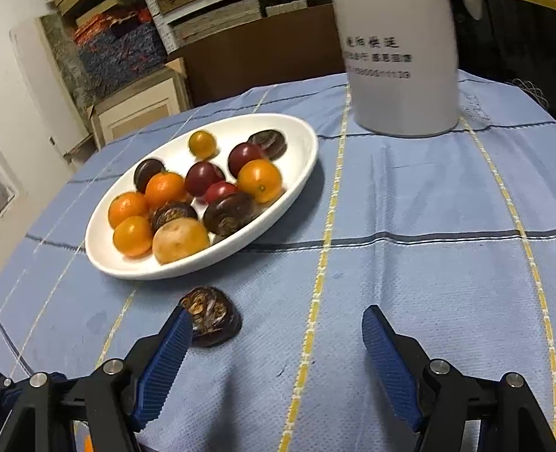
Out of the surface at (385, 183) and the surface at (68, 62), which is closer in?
the surface at (385, 183)
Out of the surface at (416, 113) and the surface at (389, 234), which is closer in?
the surface at (389, 234)
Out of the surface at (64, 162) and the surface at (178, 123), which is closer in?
the surface at (178, 123)
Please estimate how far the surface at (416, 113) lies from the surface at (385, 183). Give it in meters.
0.102 metres
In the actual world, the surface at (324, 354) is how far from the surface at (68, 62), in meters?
1.777 metres
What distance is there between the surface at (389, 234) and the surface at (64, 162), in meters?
1.569 metres
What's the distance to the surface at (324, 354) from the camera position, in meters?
0.145 metres
